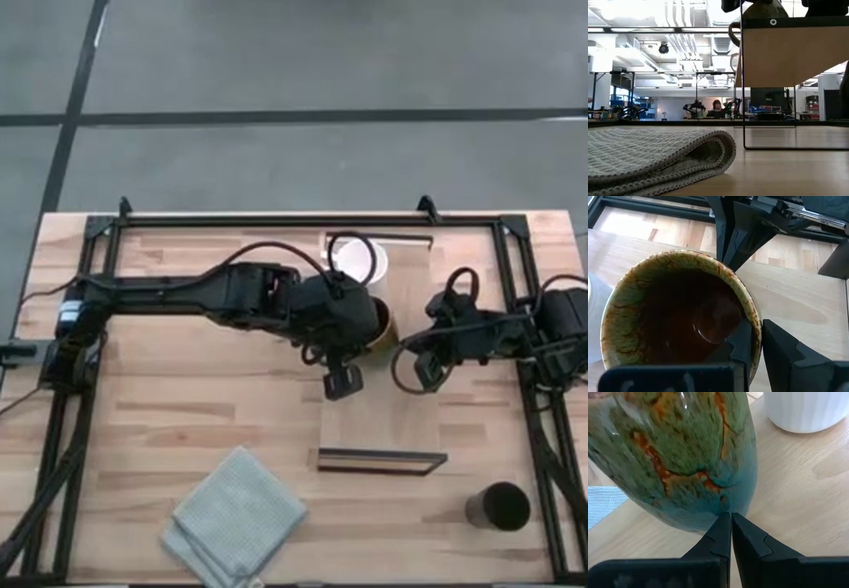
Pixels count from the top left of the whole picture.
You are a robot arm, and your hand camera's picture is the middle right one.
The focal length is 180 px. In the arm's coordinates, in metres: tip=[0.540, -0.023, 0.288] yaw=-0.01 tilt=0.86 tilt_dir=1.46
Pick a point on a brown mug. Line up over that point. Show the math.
Brown mug: at (673, 321)
Going straight down, the gripper lands at: (755, 326)
Gap right in the image ≈ -0.063 m
Gap up in the image ≈ 0.019 m
Image right, in the arm's axes = (cos(yaw), sin(yaw)) = (cos(-0.01), sin(-0.01)) = (1.000, -0.010)
Image up, in the arm's axes = (-sin(yaw), cos(yaw)) = (0.010, 1.000)
Move = gap right × image right + gap up × image up = -0.063 × (1.000, -0.010) + 0.019 × (0.010, 1.000) = (-0.063, 0.020) m
Goal = tip + move = (0.540, -0.023) + (-0.063, 0.020) = (0.477, -0.003) m
Distance to move = √((-0.063)² + 0.020²) = 0.066 m
Lined up before moving (within 0.02 m)? 0.066 ≥ 0.02, so no
